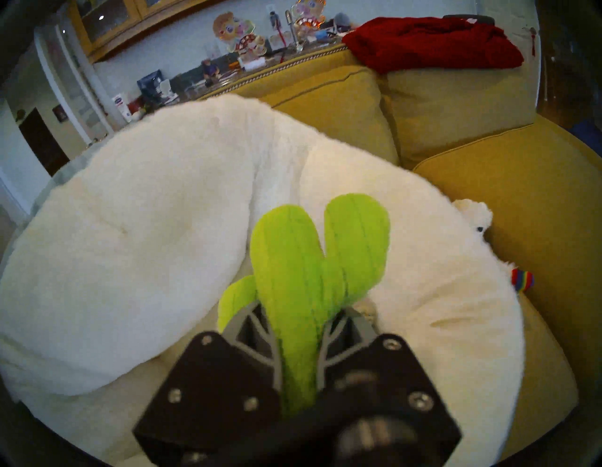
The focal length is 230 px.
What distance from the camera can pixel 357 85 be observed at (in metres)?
0.522

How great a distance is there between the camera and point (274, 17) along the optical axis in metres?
1.378

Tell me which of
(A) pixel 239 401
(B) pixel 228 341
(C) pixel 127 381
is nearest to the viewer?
(A) pixel 239 401

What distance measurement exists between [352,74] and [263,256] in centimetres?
59.9

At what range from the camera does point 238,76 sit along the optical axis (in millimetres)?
1146

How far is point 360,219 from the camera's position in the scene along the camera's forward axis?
95 mm

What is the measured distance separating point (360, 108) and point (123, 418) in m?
0.681

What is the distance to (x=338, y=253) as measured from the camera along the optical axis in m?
0.091

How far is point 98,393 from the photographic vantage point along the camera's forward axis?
0.160 meters

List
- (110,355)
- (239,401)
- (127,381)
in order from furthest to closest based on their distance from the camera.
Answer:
1. (127,381)
2. (110,355)
3. (239,401)

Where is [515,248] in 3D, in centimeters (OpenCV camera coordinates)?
(38.3, 2.5, 35.1)

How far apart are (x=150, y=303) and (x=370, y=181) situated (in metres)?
0.232

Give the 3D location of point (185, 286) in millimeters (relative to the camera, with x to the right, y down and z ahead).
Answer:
(-108, 49, 206)

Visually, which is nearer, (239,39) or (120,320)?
(120,320)

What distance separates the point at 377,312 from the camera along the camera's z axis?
0.206m

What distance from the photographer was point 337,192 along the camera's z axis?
0.788 ft

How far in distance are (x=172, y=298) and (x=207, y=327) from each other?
9.9cm

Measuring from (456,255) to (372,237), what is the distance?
0.113 meters

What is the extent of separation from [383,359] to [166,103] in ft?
5.515

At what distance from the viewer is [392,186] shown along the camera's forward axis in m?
0.215

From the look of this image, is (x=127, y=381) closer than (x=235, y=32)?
Yes

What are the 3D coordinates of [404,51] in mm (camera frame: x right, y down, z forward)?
(256, -453, 492)

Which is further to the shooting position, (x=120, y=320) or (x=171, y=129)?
(x=171, y=129)
